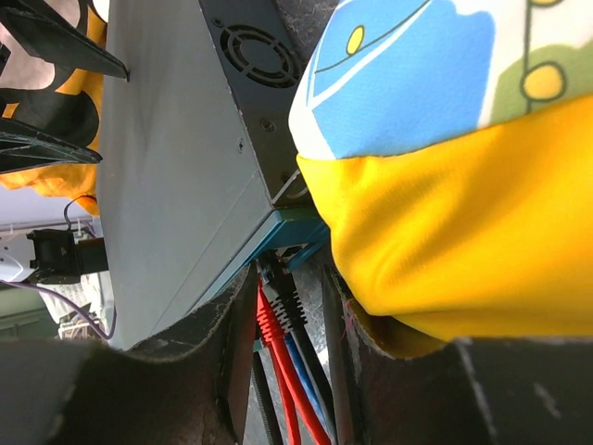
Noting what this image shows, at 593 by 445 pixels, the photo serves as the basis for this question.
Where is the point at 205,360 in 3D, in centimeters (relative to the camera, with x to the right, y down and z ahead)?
(-1.5, 2.3, 6.2)

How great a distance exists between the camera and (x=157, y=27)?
21.0 centimetres

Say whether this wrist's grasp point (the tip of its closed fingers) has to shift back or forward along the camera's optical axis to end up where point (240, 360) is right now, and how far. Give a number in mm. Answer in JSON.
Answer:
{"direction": "back", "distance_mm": 51}

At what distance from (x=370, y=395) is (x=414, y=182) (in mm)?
37

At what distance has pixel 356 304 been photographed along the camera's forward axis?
98 mm

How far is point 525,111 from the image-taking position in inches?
2.05

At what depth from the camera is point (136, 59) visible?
0.262 meters

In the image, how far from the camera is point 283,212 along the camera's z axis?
121 millimetres

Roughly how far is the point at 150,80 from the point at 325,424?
22.1 centimetres

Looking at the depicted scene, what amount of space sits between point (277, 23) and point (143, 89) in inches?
4.83

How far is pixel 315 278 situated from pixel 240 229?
0.219ft

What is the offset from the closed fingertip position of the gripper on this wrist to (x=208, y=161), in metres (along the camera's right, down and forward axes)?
(-0.037, -0.048, 0.013)

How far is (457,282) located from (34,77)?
608 millimetres

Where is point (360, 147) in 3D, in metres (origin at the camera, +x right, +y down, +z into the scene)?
(0.013, -0.015, 0.072)

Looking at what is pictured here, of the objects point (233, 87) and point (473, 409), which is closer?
point (473, 409)

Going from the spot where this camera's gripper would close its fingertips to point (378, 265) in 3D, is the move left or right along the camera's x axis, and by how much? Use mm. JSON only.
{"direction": "right", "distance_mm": 20}

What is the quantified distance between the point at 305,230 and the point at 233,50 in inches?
3.18

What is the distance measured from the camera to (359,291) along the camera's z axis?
0.292 ft

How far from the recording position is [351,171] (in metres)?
0.075

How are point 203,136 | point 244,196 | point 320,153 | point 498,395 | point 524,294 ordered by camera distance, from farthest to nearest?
point 203,136
point 244,196
point 320,153
point 524,294
point 498,395

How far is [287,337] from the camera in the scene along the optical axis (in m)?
0.154

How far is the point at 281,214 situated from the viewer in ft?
0.395

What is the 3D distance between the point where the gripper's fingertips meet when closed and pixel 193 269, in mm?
71

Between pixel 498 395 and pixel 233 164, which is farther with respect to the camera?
pixel 233 164

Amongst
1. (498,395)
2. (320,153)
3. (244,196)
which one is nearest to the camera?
(498,395)

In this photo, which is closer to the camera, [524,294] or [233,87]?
[524,294]

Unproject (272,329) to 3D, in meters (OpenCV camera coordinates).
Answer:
(-0.009, 0.046, 0.155)
